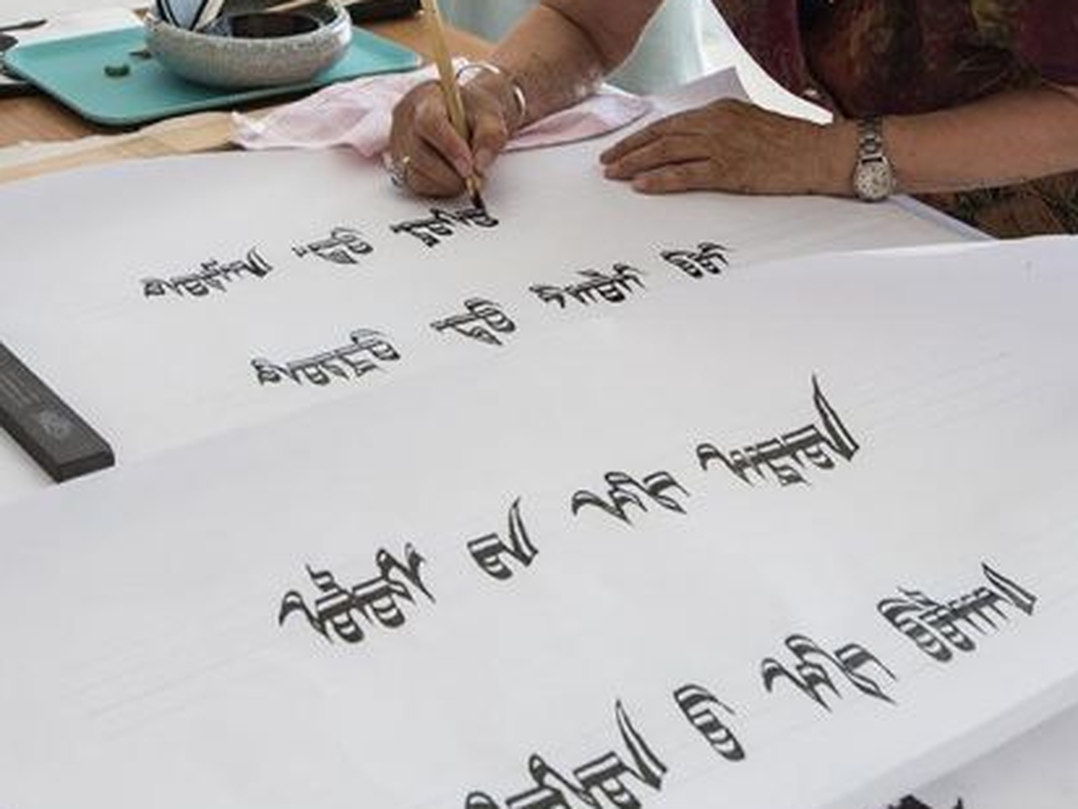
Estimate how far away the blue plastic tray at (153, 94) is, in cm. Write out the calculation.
Opposite edges: (35, 91), (380, 37)
Actual size: about 29.1 cm
Size in pixels = sqrt((380 - 35)^2 + (91 - 37)^2) = 349 px
Focal length: about 1680 px
Distance = focal length * actual size / size in pixels = 1680 * 29.1 / 349 = 140.1 cm
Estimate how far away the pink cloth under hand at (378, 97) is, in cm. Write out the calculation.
Opposite edges: (234, 126), (654, 100)
Actual size: about 31.5 cm
Size in pixels = sqrt((654 - 234)^2 + (126 - 100)^2) = 421 px
Distance = focal length * actual size / size in pixels = 1680 * 31.5 / 421 = 125.7 cm
